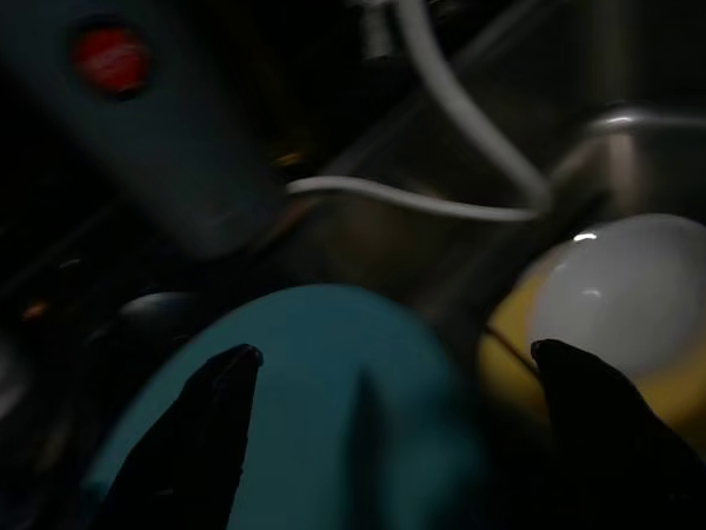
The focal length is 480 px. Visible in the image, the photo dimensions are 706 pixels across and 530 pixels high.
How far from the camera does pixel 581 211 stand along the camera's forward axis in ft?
1.758

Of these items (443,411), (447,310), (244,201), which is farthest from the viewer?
(447,310)

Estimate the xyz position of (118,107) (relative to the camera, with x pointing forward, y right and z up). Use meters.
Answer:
(0.308, -0.151, 0.101)

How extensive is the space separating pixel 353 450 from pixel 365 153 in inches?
12.58

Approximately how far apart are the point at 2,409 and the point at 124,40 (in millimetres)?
293

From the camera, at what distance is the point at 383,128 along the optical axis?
1.455ft

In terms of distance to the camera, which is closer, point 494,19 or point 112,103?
point 112,103

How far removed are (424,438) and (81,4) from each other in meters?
0.298

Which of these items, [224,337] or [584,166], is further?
[584,166]

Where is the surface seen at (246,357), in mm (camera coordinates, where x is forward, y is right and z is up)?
(103, -23, -20)

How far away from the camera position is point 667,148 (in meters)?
0.532

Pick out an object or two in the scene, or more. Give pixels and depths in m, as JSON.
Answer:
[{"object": "teal plate", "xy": [325, 423], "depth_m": 0.175}]

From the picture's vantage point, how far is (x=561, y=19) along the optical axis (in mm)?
492

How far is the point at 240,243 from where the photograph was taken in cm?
39.0

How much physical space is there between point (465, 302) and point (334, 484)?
1.172 ft

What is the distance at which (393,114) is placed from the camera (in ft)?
1.470

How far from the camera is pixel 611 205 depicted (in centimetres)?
53.4

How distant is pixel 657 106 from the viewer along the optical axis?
0.544 meters
